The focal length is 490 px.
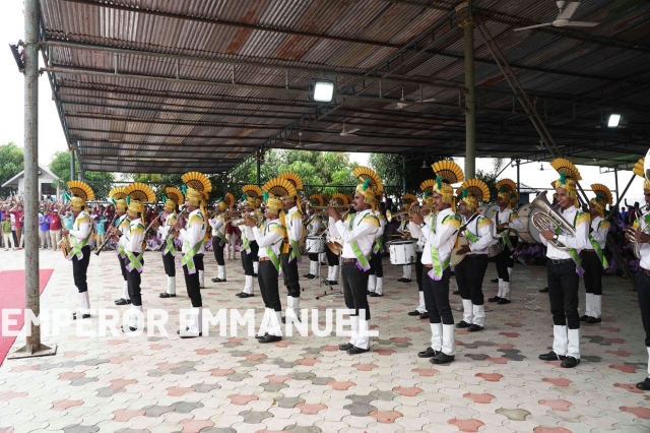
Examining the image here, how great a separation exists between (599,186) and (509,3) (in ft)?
11.1

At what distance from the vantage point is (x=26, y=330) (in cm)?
552

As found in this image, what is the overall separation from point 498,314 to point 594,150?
1650cm

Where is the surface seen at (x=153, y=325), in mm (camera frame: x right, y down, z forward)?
(-2355, 1502, 6781)

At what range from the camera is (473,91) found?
29.8 ft

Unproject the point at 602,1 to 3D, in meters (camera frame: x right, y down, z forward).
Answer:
(4.51, -3.48, 7.99)

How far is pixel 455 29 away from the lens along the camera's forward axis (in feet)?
27.4

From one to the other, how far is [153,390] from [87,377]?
0.84 m

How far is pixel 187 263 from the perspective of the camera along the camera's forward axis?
6168 mm

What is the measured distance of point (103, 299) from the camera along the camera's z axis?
28.5 feet

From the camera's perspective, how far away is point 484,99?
43.5 ft

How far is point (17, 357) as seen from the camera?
5.33 meters

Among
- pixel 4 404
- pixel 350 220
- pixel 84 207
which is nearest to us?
pixel 4 404

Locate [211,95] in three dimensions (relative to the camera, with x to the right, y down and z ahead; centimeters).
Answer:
(-270, -290, 1177)

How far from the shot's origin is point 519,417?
3777mm

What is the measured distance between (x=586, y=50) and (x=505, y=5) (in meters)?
3.05

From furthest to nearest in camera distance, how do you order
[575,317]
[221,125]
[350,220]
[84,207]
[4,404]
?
[221,125]
[84,207]
[350,220]
[575,317]
[4,404]

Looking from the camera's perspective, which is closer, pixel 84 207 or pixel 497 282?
pixel 84 207

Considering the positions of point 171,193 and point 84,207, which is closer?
point 84,207

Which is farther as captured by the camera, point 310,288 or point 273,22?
point 310,288

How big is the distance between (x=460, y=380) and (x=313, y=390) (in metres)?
1.38

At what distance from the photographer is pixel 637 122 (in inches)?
658

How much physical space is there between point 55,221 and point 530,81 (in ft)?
51.3
